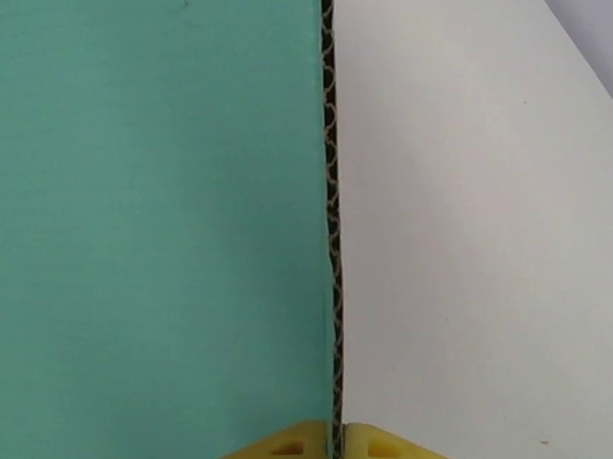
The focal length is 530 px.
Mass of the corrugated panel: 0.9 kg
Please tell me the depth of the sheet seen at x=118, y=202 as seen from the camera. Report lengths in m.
0.121
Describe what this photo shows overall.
A flat green panel with a wavy, corrugated brown edge fills the left side of the view, beside a plain pale surface on the right. Yellow gripper tips poke in at the bottom, on either side of the panel's edge. A darker grey area shows in the top right corner.
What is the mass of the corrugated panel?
0.9 kg
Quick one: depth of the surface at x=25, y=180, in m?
0.121
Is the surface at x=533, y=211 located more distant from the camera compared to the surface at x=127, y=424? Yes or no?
yes
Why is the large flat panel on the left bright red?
It isn't red; the panel on the left is green.
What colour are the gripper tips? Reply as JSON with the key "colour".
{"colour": "yellow"}
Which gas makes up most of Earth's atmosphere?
Nitrogen
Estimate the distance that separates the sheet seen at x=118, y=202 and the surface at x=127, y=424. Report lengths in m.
0.051
